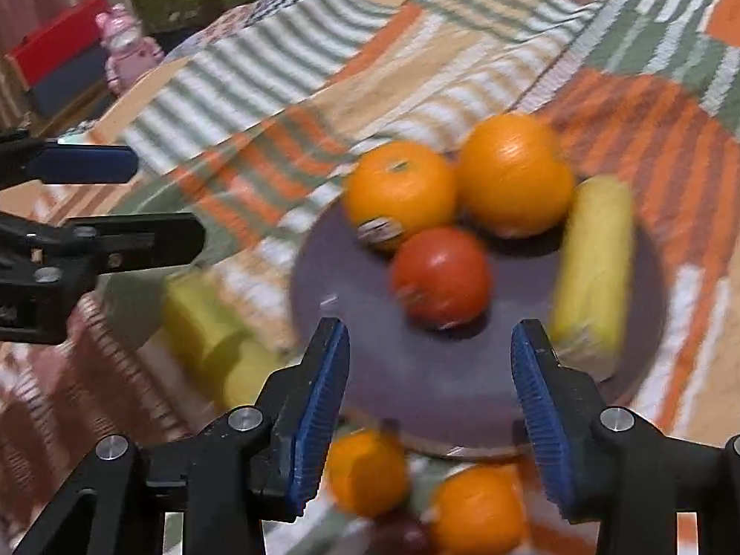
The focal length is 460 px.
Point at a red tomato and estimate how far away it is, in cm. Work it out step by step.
Location: (441, 280)
Edges: (392, 291), (489, 264)
Apparent size = sqrt((489 - 392)^2 + (291 - 264)^2) = 101 px
Physical size ≈ 4.5 cm
Distance = focal length * physical size / apparent size = 460 * 4.5 / 101 = 20.5 cm
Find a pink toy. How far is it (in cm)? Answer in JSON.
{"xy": [136, 52], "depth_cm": 78.2}
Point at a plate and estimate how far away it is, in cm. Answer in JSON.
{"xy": [441, 391], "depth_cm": 19.4}
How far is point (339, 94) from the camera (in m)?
0.350
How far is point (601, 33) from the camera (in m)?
0.384
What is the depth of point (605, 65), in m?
0.363
